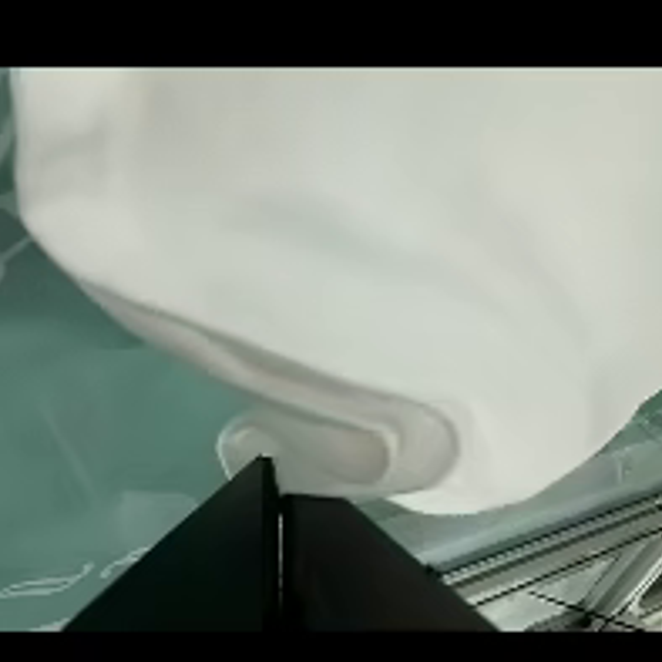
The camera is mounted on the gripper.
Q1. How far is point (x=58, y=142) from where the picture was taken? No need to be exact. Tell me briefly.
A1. Point (x=58, y=142) has a depth from the camera of 14 cm.

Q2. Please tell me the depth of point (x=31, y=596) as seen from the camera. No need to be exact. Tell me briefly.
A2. From where the picture was taken, point (x=31, y=596) is about 21 cm away.

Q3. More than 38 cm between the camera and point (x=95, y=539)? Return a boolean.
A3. false

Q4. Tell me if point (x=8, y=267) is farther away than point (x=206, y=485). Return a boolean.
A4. false

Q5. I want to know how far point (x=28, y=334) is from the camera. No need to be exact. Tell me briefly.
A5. From the lens, point (x=28, y=334) is about 16 cm away.

